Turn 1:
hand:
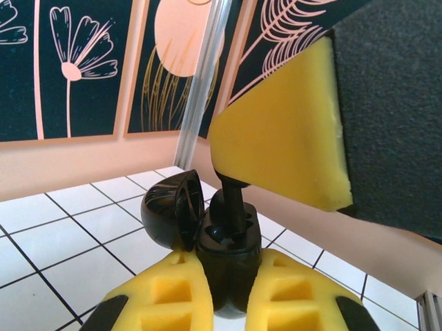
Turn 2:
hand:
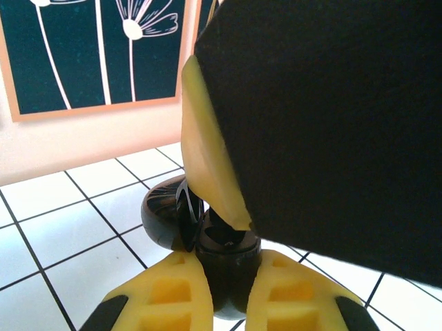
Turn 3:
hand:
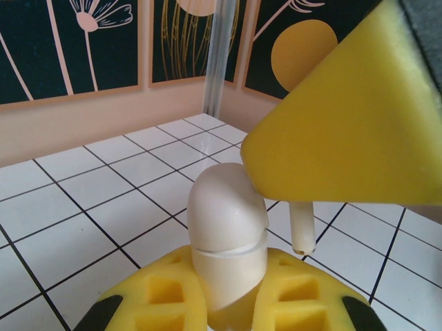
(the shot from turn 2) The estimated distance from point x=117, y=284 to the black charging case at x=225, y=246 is 12.0 inches.
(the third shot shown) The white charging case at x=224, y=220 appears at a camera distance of 2.5 inches.
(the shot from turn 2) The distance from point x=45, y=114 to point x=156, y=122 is 9.1 inches.
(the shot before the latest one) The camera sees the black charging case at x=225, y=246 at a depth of 3.2 inches.
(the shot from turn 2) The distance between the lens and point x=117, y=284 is 13.0 inches.
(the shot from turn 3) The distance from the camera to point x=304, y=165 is 2.1 inches.
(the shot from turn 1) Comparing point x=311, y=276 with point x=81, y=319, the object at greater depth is point x=81, y=319.
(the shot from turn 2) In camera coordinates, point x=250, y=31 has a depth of 1.6 inches.
